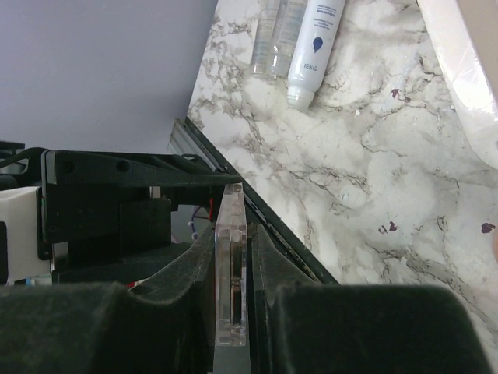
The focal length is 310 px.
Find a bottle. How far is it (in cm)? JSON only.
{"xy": [322, 15], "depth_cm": 35.1}
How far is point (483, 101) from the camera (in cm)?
11.8
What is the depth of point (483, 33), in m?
0.130
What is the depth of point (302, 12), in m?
0.401
